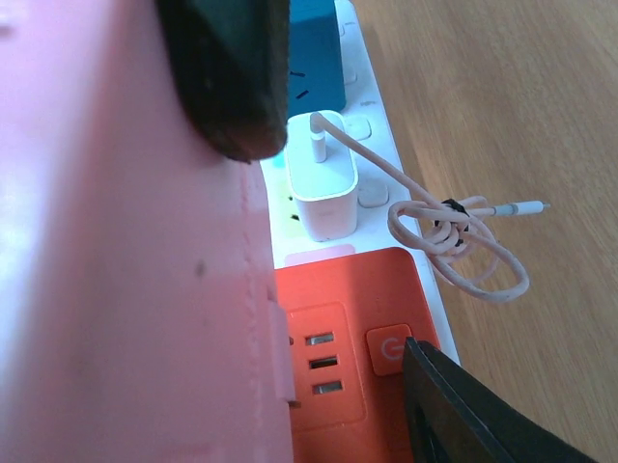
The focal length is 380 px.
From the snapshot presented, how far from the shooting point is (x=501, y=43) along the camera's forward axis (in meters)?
0.263

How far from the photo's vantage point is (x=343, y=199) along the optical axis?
0.148 m

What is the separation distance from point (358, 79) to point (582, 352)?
0.182 m

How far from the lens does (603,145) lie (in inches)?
8.62

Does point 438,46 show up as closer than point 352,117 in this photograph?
No

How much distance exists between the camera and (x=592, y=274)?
188mm

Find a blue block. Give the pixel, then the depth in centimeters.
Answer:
(314, 39), 17.0 centimeters

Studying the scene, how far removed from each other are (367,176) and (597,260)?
125mm

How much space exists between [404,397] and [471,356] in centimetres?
10.1

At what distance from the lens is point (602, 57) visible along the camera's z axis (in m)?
0.247

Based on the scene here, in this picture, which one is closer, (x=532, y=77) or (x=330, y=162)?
(x=330, y=162)

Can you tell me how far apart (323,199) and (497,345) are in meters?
0.113

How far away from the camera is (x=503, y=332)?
0.182m

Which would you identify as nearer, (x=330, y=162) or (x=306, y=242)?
(x=330, y=162)

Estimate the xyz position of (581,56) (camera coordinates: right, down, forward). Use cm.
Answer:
(18.3, -11.5, 25.0)

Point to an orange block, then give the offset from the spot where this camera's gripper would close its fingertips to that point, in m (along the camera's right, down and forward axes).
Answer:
[338, 328], offset (0.008, -0.006, 0.009)

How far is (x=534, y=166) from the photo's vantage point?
219 millimetres

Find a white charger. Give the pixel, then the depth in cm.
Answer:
(323, 188), 14.7 cm

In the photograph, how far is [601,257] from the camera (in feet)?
0.628

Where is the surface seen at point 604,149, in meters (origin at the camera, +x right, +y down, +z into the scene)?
(0.173, -0.046, 0.217)
